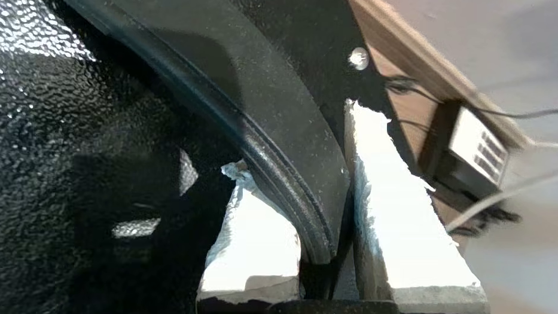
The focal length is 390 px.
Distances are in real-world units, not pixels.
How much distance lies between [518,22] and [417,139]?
0.935 feet

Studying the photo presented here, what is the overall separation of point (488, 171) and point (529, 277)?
0.630 feet

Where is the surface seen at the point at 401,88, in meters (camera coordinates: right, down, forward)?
(0.206, -0.114, 0.640)

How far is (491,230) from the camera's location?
0.749m

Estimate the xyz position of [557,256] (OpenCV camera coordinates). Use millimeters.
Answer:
(467, 167, 638)

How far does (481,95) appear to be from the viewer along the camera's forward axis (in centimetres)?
62.3

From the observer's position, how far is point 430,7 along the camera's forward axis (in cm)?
46.0

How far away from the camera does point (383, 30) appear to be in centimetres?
54.2

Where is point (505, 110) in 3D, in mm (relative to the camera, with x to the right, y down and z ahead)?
(386, -78, 643)

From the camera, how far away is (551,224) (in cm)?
66.2

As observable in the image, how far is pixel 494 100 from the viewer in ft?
2.051

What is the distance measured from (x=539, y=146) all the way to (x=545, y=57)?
327mm

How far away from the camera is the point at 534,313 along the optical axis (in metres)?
0.637

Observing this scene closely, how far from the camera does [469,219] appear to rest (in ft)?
2.428

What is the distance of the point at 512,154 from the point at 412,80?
11.94 inches

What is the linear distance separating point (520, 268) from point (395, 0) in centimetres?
52.6

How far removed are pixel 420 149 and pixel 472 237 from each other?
23.8 centimetres

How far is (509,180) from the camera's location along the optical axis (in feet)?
2.473
